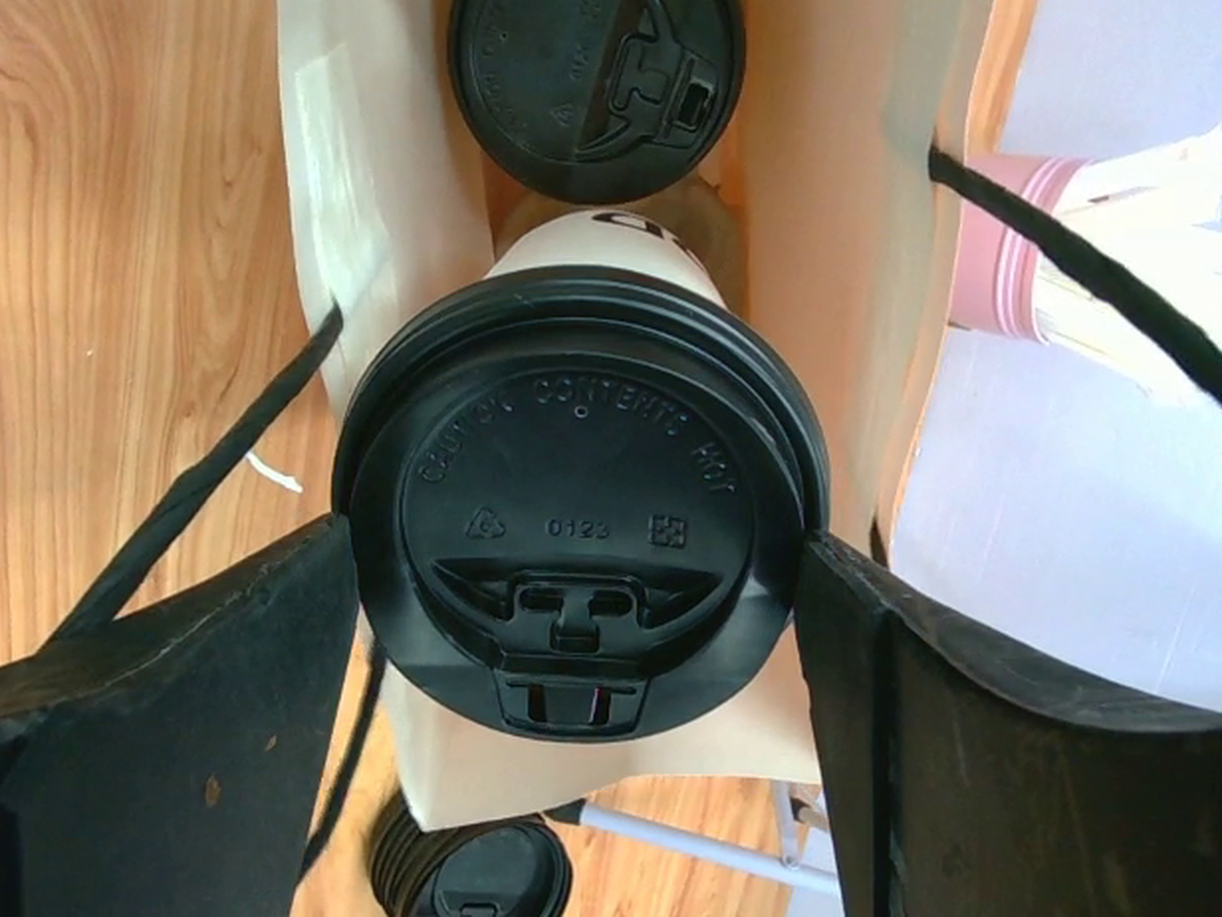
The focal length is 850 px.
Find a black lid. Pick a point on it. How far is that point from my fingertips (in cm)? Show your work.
Where the fingertips would meet: at (574, 539), depth: about 14.9 cm
Black lid: at (596, 48), depth: about 19.4 cm
Ahead = object depth - fingertip depth = 19.4 - 14.9 = 4.5 cm
Right of the fingertips: about 0.3 cm
Down from the fingertips: about -10.6 cm
Total distance = sqrt(ahead^2 + right^2 + down^2) = sqrt(4.5^2 + 0.3^2 + (-10.6)^2) = 11.5 cm
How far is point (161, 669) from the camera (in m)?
0.085
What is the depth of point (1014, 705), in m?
0.070
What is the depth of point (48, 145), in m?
0.276
